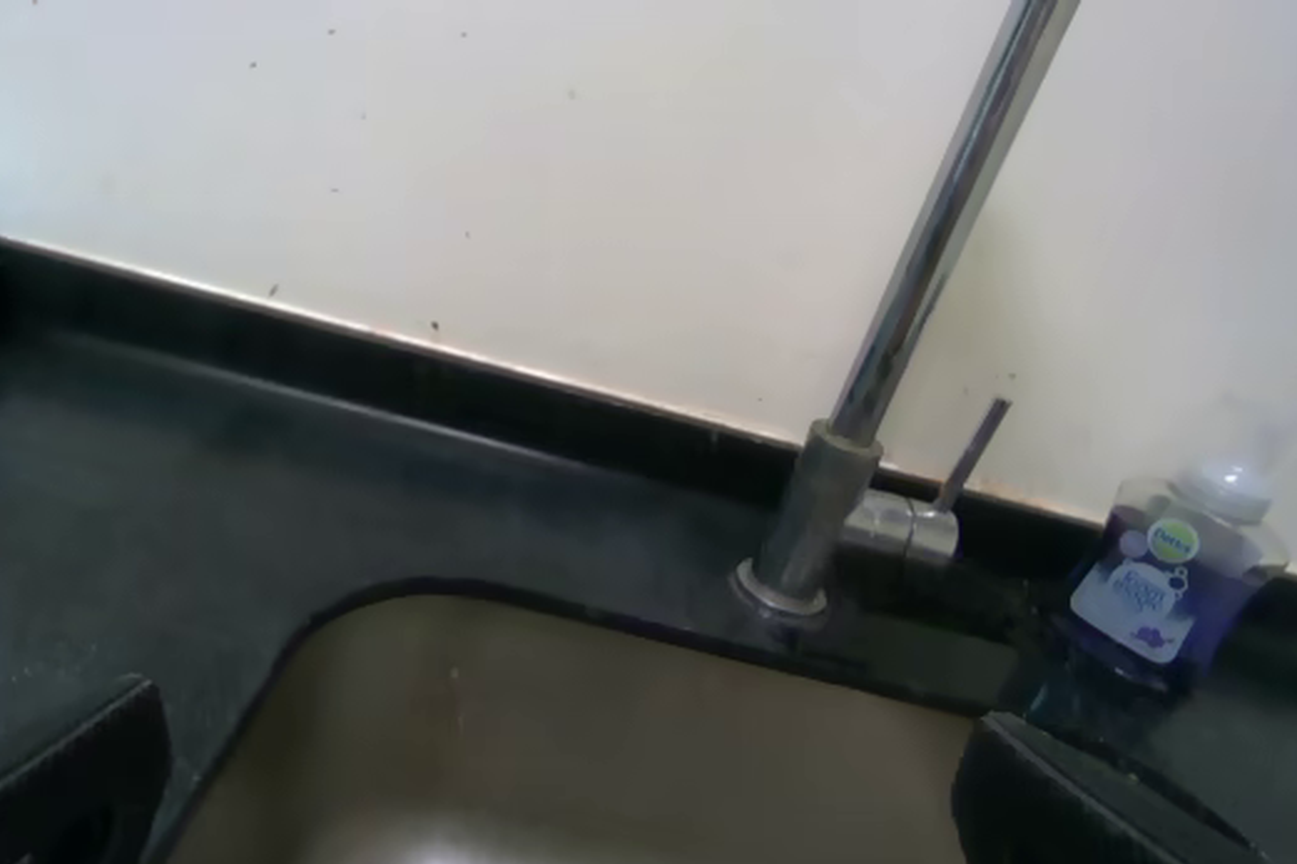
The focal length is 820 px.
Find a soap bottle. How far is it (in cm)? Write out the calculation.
Pixel: (1171, 576)
Edges: (1099, 661), (1250, 466)
Size in pixels = sqrt((1250 - 1099)**2 + (661 - 466)**2) = 247 px
Actual size ~ 12.6 cm
Distance = focal length * actual size / size in pixels = 820 * 12.6 / 247 = 41.8 cm
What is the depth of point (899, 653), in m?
0.409
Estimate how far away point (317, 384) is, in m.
0.493
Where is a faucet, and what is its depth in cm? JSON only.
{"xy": [832, 511], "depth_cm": 38.5}
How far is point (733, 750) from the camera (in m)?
0.330
